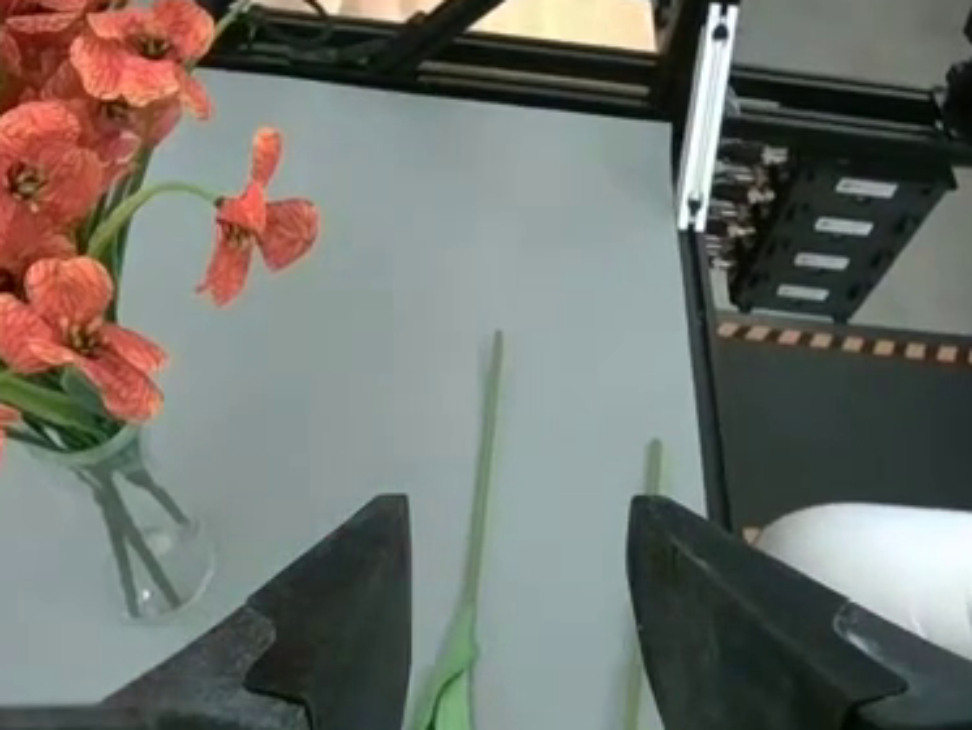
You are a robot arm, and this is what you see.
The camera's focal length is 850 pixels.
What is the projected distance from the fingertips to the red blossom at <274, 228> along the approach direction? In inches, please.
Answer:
3.2 in
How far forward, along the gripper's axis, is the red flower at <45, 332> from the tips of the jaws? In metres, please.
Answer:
0.075 m
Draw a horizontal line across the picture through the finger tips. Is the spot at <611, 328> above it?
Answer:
yes
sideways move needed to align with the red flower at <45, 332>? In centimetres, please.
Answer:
left 9.5 cm
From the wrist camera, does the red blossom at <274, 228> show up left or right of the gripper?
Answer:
left
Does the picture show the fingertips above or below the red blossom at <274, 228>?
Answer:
below
